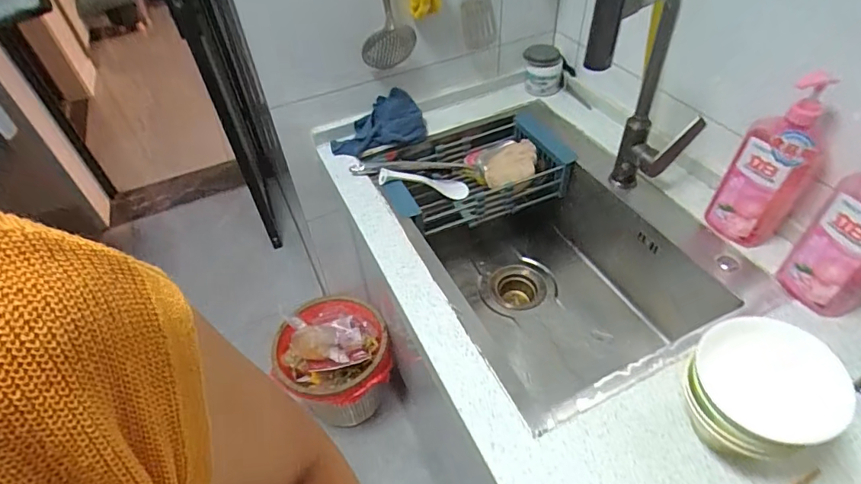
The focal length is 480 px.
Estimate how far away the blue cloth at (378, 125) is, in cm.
100.5
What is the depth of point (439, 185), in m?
0.97
